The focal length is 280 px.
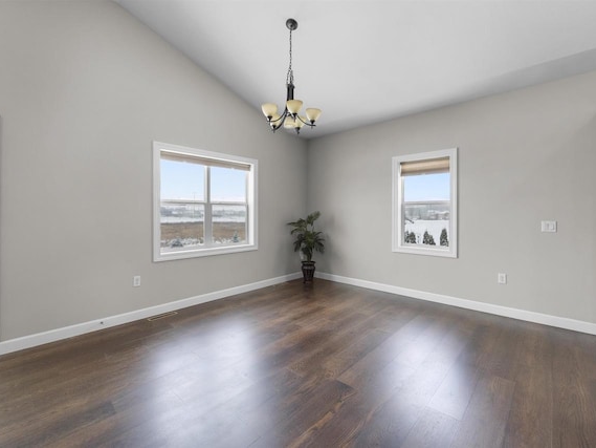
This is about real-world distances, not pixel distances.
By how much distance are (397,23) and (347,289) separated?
12.0 feet

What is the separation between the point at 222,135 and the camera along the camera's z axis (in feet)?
13.8

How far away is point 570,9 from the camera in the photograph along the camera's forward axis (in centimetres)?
238

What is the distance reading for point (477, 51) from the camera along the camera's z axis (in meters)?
2.93

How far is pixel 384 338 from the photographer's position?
2.91 metres

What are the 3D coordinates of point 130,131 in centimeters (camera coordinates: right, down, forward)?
(-199, -109, 329)

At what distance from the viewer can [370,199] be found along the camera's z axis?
4.82 m

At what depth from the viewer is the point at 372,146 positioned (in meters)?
4.77

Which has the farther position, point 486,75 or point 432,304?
point 432,304

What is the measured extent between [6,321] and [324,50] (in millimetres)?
4224

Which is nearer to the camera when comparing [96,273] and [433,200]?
[96,273]

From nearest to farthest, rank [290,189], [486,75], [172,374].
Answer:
[172,374] < [486,75] < [290,189]

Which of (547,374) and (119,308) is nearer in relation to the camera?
(547,374)

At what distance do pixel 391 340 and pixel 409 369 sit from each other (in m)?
0.54

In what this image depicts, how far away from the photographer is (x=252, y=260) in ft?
15.5

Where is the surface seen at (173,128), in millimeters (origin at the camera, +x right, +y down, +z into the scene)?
(-1642, -1253, 3668)

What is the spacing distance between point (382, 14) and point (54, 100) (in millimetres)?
3314

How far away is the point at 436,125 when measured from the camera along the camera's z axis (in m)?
4.07

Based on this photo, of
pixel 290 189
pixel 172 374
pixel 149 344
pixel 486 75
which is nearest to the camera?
pixel 172 374

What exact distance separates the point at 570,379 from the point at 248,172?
436 cm

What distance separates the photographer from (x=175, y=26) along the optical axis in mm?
3365

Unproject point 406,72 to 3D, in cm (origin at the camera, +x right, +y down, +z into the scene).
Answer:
(128, -178, 337)

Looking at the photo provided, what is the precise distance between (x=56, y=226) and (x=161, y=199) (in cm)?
116
